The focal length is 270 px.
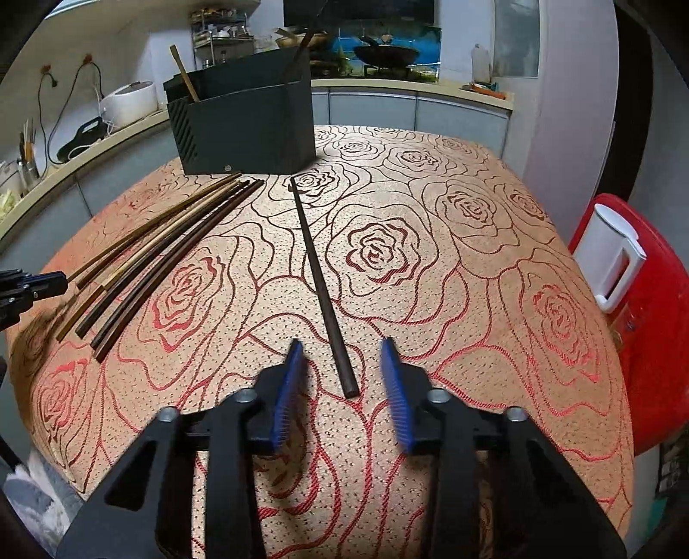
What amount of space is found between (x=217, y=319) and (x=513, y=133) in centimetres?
108.8

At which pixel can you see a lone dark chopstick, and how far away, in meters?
(319, 275), 0.167 meters

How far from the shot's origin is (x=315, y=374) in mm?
122

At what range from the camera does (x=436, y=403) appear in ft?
0.24

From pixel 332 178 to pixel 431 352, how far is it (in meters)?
0.23

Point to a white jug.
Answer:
(612, 258)

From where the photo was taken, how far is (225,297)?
15.9 cm

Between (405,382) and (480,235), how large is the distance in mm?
168

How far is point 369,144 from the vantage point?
15.34 inches

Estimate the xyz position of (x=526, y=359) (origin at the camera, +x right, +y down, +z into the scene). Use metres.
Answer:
(0.105, 0.044, 0.119)

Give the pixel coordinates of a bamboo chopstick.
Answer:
(185, 75)

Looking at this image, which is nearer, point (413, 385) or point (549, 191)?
point (413, 385)

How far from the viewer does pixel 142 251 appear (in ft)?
0.64

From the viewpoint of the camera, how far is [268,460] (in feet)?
0.30

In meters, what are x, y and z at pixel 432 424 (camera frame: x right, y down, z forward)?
(0.028, 0.044, 0.070)

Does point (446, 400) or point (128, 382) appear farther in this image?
point (128, 382)

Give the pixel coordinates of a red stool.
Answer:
(659, 344)

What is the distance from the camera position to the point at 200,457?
3.45 inches

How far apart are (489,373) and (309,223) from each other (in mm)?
173

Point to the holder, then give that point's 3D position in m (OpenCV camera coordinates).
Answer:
(246, 125), at (-0.115, -0.188, 0.262)

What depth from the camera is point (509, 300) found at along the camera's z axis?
15.1 centimetres
